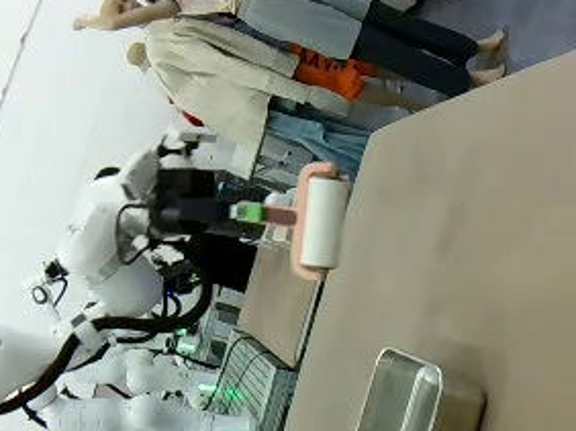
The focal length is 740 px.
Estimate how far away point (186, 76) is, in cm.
297.6
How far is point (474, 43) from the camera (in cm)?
292.0
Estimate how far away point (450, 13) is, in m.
3.800
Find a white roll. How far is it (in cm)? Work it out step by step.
Location: (327, 195)
Edges: (315, 265), (328, 178)
Size in the image = √((328 − 315)² + (265 − 178)²) = 88 px
Real size ≈ 9.9 cm
Distance = focal length × real size / size in the image = 740 × 9.9 / 88 = 83.2 cm
